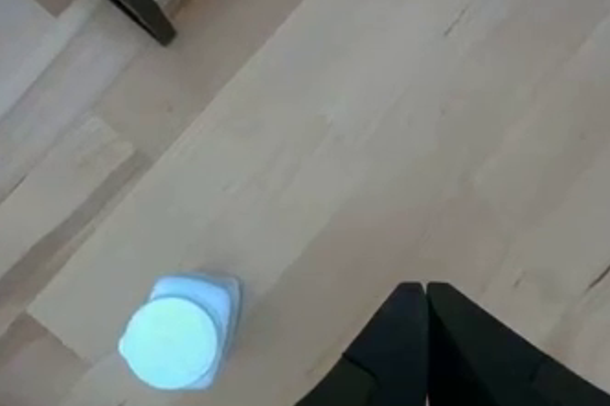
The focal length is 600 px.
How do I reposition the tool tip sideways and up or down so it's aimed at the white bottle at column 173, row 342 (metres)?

0.092 to the left; 0.082 down

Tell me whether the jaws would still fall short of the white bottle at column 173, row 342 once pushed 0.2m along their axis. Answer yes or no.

no

